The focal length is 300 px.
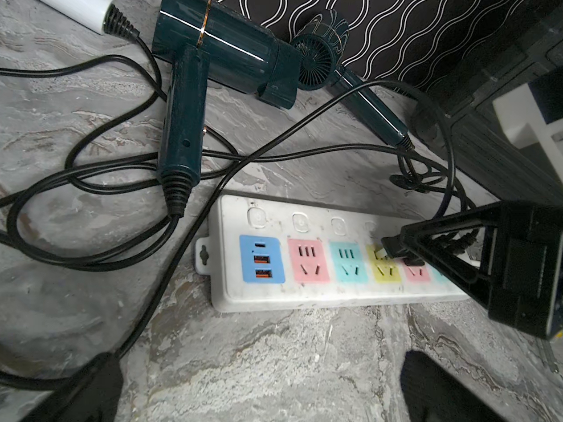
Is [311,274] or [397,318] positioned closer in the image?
[311,274]

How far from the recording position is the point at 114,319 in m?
0.182

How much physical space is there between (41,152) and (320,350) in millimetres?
251

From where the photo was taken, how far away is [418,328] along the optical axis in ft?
1.018

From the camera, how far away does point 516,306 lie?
17.9cm

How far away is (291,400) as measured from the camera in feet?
0.708

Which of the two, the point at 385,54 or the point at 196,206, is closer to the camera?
the point at 196,206

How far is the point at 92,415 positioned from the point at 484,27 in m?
0.694

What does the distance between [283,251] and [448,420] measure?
15.8cm

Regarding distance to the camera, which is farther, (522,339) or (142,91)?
(522,339)

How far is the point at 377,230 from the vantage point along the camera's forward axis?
30.3cm

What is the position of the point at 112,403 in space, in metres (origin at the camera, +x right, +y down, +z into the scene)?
(-0.052, 0.055, 0.090)

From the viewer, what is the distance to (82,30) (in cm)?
26.6

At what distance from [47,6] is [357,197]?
36.1cm

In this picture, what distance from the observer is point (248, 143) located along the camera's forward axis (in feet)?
1.013

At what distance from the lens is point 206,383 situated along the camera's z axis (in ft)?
0.634

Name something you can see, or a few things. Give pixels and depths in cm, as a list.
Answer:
- socket [381, 254]: 28.6 cm

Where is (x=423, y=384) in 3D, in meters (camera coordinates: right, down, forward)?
(0.041, 0.047, 0.091)
